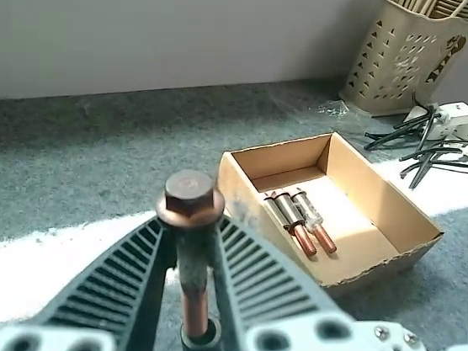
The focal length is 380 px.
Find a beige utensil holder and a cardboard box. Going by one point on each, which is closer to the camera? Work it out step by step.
Beige utensil holder: at (409, 50), depth ~ 50.4 cm
Cardboard box: at (381, 233), depth ~ 39.2 cm
Depths: 39.2 < 50.4
Closer: cardboard box
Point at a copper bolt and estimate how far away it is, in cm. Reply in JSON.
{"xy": [327, 243], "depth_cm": 35.6}
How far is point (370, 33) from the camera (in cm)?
52.8
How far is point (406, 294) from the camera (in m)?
0.343
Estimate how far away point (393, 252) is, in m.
0.376
